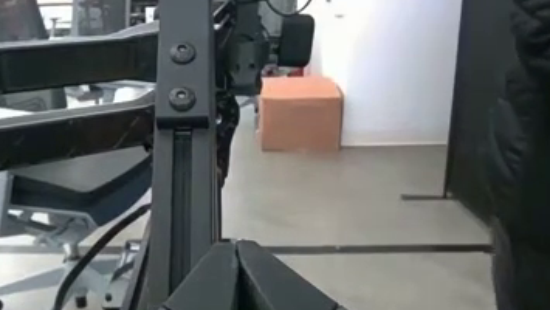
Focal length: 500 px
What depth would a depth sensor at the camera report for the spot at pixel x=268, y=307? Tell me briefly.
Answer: Roughly 3.0 inches.
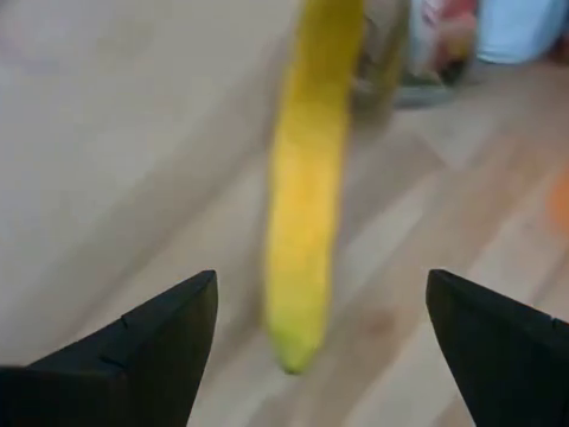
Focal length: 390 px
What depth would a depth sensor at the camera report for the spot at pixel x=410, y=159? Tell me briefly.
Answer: Roughly 9.0 inches.
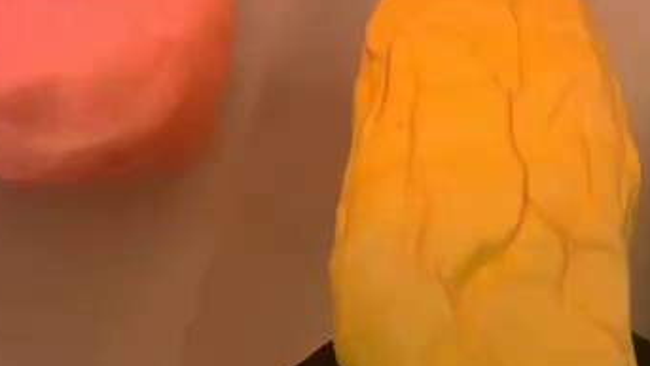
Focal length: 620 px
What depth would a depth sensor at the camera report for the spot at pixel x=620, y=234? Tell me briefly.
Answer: Roughly 3.0 inches.
